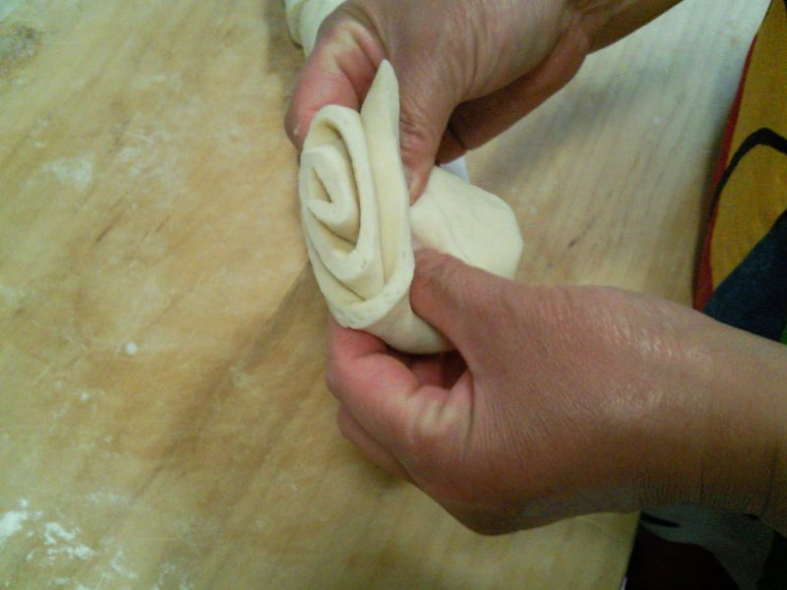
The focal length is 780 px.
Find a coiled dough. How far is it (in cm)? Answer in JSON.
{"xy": [388, 222], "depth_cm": 26.8}
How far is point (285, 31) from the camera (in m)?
0.40
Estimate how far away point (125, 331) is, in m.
0.34
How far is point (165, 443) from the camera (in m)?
0.32
